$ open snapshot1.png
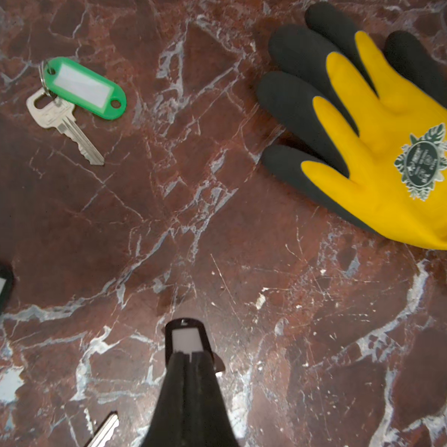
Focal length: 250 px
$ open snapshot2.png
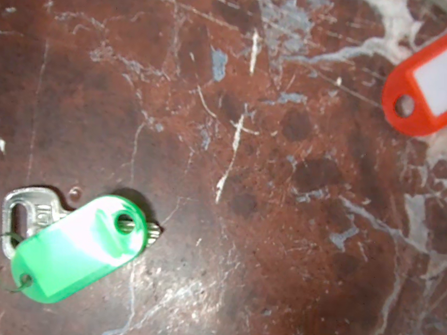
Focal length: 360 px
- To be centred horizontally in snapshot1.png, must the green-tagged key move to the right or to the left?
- right
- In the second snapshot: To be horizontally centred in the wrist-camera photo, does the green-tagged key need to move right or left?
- right
